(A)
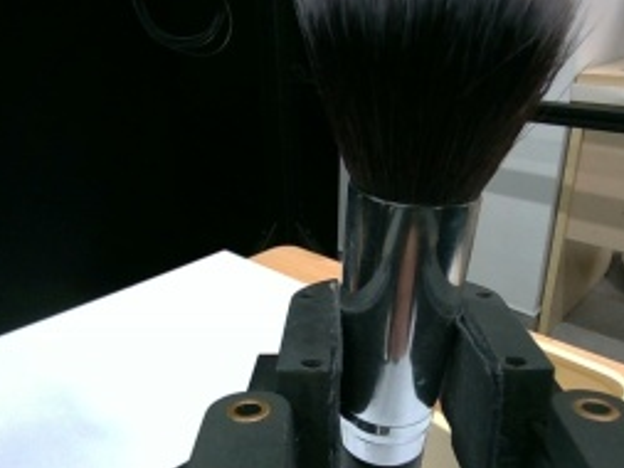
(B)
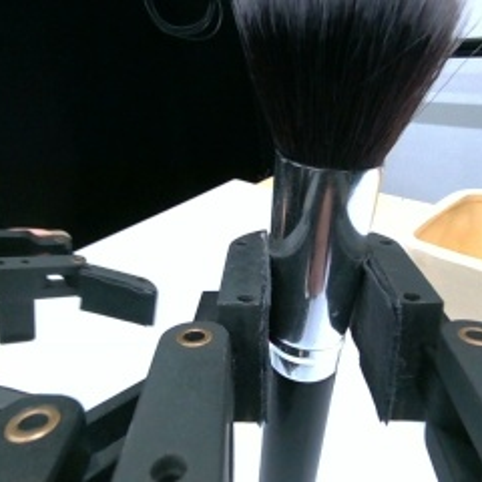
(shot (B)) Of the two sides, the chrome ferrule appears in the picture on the right.
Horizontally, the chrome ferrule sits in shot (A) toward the right.
